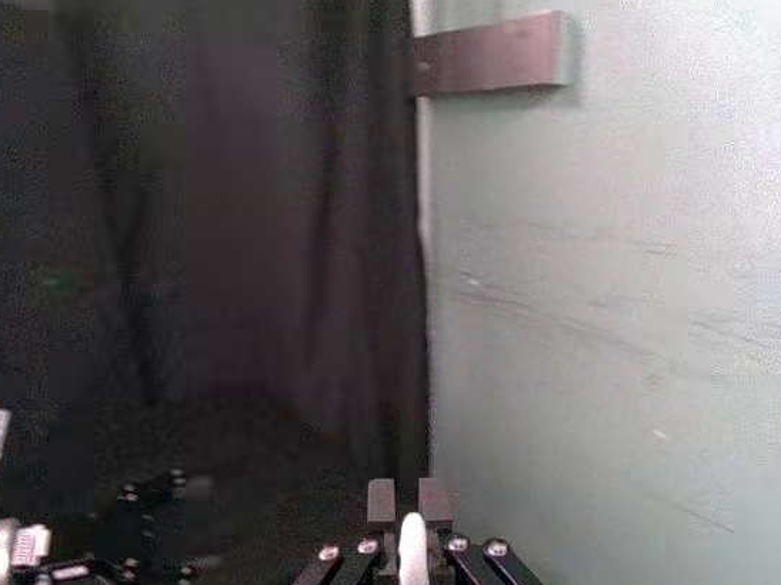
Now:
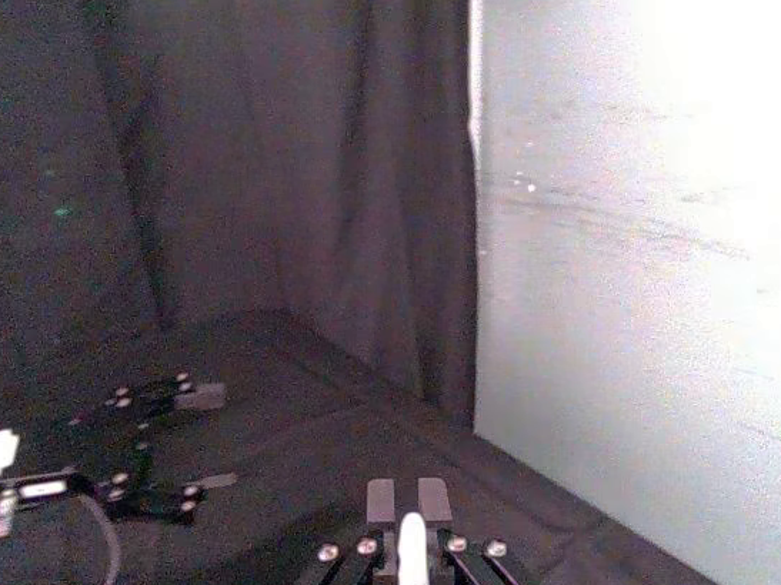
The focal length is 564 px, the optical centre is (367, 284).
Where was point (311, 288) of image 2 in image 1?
[283, 365]
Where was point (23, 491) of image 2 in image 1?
[55, 574]
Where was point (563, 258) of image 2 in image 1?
[500, 343]
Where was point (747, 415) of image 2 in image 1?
[648, 484]
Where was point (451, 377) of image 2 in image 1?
[408, 442]
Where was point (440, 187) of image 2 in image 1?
[396, 278]
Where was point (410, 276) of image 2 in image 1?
[371, 352]
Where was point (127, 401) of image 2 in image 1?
[135, 496]
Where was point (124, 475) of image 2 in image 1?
[134, 560]
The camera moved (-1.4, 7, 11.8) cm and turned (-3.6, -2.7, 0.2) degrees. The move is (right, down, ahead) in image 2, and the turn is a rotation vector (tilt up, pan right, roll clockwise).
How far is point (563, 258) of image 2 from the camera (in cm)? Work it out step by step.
Same point in image 1: (500, 343)
Lens distortion: small
With the camera's turn undone = (500, 343) rotated by (3.6, 2.7, -0.2) degrees = (528, 307)
Parallax in y = 307 - 258 = 49 px
Pixels from centre = 307 - 284 = 23 px
Depth = (focal length * move down - pixels from centre * move ahead) / parallax = (564 * 7 - 23 * 11.8) / 49 = (3948 - 271.4) / 49 = 3676.6 / 49 = 75.0 cm
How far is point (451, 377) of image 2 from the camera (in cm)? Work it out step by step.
Same point in image 1: (408, 442)
Lens distortion: small
With the camera's turn undone = (408, 442) rotated by (3.6, 2.7, -0.2) degrees = (434, 405)
Parallax in y = 405 - 377 = 28 px
Pixels from centre = 405 - 284 = 121 px
Depth = (focal length * move down - pixels from centre * move ahead) / parallax = (564 * 7 - 121 * 11.8) / 28 = (3948 - 1427.8) / 28 = 2520.2 / 28 = 90.0 cm
